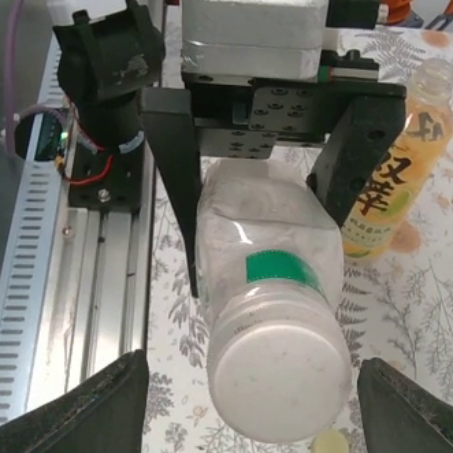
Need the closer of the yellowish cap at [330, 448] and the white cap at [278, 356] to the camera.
the white cap
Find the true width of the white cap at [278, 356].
37 millimeters
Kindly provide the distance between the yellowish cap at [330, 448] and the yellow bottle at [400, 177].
224 millimeters
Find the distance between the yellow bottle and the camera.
424 millimeters
